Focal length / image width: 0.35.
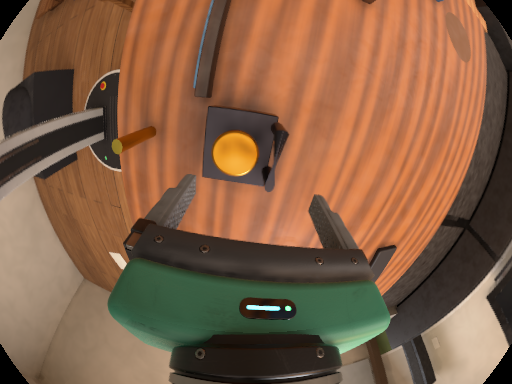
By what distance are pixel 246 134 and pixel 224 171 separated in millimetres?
51

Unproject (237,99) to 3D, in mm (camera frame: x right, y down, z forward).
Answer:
(-26, -132, 231)

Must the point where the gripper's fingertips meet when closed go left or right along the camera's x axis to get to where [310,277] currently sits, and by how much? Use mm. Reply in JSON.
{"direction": "right", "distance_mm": 23}

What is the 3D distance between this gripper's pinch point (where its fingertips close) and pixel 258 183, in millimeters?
88

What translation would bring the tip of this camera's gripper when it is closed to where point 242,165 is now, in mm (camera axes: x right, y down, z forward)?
(-15, -33, 42)

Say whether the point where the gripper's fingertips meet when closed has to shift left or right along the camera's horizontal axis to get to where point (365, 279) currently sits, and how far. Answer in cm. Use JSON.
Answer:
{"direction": "right", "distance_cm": 5.3}

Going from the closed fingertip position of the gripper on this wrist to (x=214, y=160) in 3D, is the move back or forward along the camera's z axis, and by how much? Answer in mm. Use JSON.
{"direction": "forward", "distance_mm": 39}

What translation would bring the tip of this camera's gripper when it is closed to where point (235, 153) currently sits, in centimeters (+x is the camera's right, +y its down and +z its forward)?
(-2.2, -4.5, 3.5)

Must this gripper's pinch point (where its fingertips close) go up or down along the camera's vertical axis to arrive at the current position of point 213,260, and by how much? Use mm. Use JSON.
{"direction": "down", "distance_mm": 25}

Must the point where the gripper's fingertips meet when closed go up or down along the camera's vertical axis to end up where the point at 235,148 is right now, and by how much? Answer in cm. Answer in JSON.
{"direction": "up", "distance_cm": 5.1}

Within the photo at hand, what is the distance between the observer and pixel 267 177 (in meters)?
0.21

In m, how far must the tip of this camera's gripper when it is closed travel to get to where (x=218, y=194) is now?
0.15

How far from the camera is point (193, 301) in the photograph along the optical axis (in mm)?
47

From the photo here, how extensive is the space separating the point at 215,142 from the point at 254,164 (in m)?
0.05

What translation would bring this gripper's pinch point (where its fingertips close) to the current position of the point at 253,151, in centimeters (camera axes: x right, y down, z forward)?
(-0.2, -4.7, 3.4)

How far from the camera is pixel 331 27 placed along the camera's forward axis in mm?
169

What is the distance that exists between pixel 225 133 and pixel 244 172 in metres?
0.05

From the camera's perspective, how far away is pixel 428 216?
0.34 meters

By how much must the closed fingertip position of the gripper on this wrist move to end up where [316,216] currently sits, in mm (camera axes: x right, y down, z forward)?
(55, 20, -13)

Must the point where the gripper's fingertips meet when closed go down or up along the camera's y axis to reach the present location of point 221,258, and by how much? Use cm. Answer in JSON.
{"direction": "down", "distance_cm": 2.5}
